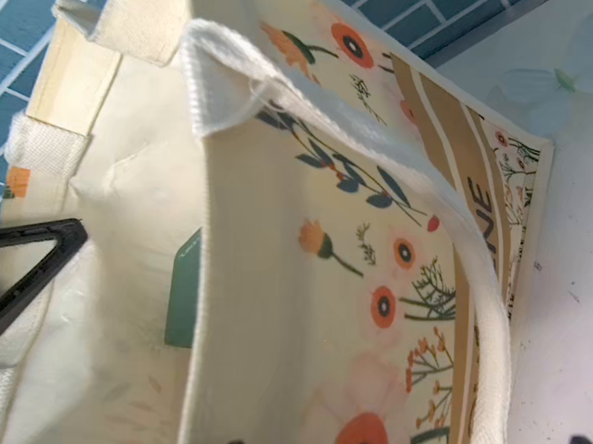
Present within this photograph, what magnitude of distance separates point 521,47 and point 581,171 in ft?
0.46

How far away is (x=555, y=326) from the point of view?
1.036 feet

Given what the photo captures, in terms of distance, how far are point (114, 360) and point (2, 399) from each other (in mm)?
55

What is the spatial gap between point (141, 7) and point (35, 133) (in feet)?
0.45

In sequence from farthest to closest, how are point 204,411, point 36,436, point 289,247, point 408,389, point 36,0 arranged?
point 36,0 > point 36,436 > point 408,389 > point 289,247 > point 204,411

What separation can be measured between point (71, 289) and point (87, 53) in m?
0.14

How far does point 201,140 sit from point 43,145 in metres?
0.24

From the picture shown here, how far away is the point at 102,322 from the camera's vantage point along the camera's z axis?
0.33m

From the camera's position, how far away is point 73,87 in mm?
290

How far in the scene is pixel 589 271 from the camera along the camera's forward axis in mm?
307

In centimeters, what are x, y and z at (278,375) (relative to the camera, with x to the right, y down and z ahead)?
(-0.3, 3.5, 11.7)

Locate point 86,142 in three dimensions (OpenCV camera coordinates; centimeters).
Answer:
(-12.6, -4.8, 31.8)

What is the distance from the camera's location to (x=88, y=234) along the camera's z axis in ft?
1.09

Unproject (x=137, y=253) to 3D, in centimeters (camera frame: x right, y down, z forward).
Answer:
(-10.2, 1.9, 34.2)

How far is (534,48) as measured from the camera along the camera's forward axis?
15.27 inches

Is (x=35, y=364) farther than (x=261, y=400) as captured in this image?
Yes

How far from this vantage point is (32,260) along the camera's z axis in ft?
1.02

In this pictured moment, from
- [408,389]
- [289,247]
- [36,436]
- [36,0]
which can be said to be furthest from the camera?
[36,0]

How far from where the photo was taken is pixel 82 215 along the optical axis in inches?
13.10

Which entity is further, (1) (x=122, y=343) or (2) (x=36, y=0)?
(2) (x=36, y=0)

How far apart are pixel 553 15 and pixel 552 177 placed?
6.06 inches

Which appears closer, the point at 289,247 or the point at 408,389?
the point at 289,247

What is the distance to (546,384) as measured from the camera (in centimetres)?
31.0
